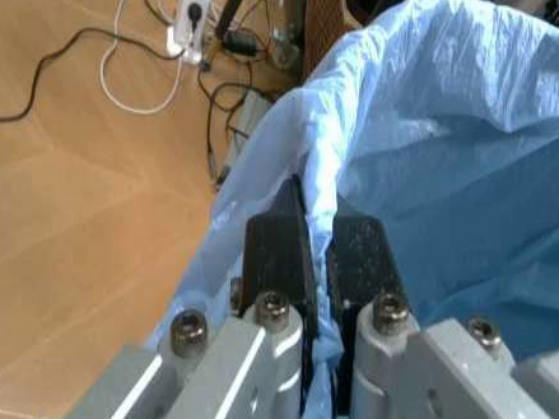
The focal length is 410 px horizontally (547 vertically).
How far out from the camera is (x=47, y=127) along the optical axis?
84.7cm

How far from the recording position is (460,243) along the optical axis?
0.803 ft

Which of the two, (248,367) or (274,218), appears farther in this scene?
(274,218)

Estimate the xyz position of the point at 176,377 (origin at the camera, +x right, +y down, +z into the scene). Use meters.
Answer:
(-0.022, 0.027, 0.087)

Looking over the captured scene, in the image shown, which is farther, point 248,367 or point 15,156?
point 15,156

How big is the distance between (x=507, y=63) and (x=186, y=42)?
1024mm

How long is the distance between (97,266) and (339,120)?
723mm

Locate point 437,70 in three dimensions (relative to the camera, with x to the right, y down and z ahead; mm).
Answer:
(69, -46, 179)

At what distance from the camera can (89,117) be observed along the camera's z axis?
90.7 cm

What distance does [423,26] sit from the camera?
164 mm

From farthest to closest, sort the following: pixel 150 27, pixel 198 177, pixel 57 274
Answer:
pixel 150 27 → pixel 198 177 → pixel 57 274

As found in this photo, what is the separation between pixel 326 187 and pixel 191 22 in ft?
3.472

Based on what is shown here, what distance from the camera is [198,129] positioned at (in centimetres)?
104.0

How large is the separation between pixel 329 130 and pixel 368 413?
0.062 meters

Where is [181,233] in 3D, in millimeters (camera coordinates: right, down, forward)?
(-208, 38, 871)

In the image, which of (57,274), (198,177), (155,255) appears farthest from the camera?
(198,177)

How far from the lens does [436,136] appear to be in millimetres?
206

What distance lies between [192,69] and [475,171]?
1.023 metres

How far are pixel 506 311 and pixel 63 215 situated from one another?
756 mm

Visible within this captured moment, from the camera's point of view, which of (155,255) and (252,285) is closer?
(252,285)

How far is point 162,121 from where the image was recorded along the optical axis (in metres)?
0.999

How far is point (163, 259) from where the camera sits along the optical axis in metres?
0.824

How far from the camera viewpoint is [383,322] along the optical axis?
0.272ft
